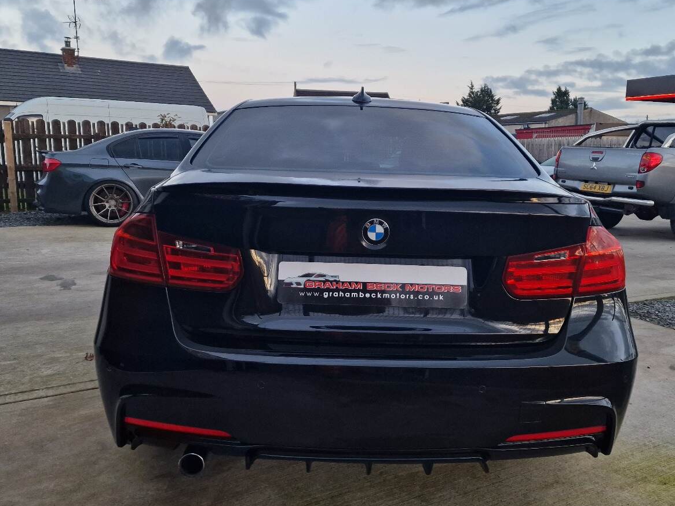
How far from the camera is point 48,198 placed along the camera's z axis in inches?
353

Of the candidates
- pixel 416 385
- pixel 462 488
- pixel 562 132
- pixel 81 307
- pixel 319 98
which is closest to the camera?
pixel 416 385

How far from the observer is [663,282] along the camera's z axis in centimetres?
575

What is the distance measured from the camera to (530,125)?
6044 cm

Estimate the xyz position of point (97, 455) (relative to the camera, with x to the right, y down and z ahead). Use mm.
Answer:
(-980, 831, 2494)

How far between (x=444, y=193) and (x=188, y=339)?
877 millimetres

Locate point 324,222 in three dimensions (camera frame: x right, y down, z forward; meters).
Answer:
(-0.04, -0.09, 1.72)

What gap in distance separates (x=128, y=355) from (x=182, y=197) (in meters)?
0.50

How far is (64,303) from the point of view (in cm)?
472

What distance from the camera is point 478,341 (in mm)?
1749

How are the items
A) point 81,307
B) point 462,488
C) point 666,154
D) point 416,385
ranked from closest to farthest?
point 416,385 < point 462,488 < point 81,307 < point 666,154

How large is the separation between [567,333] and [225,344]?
1028mm

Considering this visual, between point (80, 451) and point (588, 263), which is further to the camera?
point (80, 451)

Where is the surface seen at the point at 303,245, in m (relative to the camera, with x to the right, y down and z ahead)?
(-0.10, -0.02, 1.73)

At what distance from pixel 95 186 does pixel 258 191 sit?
319 inches

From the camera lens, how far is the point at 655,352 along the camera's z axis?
3728 millimetres

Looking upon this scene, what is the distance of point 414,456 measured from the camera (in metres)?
1.75

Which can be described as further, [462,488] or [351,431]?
[462,488]

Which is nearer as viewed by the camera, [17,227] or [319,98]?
[319,98]

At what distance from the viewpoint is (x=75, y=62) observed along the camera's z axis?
2871 cm

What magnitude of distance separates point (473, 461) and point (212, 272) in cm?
96

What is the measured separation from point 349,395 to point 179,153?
326 inches

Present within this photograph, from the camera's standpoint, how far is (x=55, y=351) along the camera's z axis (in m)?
3.63
